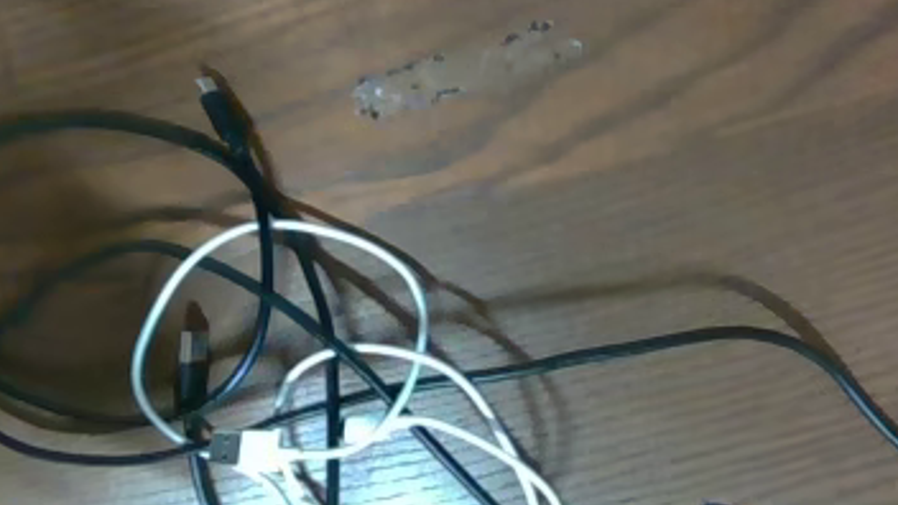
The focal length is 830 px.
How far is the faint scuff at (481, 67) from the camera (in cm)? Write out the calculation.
Real span ≈ 7.9 cm
Edges: (357, 108), (573, 38)
Span in the image = √((573 − 357)² + (108 − 38)²) = 227 px
Depth = focal length × real span / span in the image = 830 × 7.9 / 227 = 28.9 cm
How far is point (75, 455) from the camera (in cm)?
33.8
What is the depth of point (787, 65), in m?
0.279
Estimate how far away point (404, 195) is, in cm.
30.4
